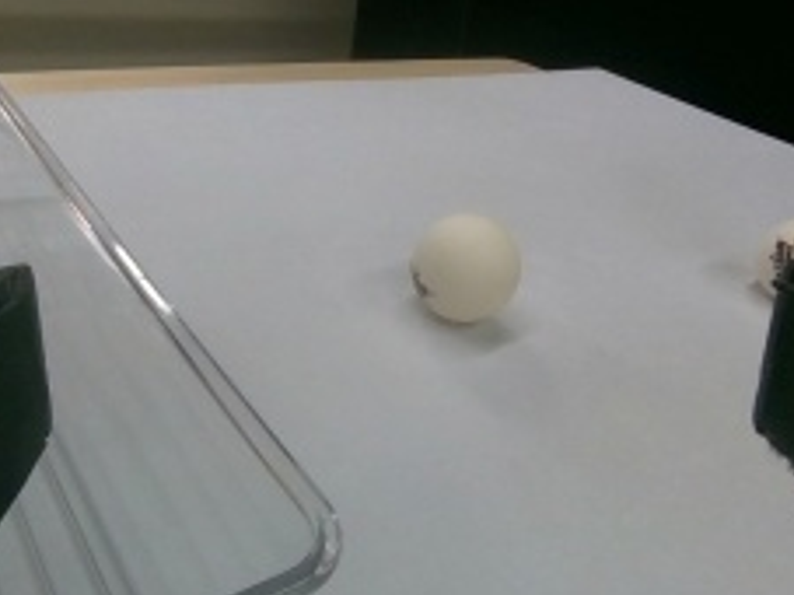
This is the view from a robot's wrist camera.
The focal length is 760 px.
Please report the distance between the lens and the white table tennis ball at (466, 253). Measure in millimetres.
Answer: 265 millimetres.
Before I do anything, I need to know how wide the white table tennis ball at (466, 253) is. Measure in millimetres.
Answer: 39 millimetres.
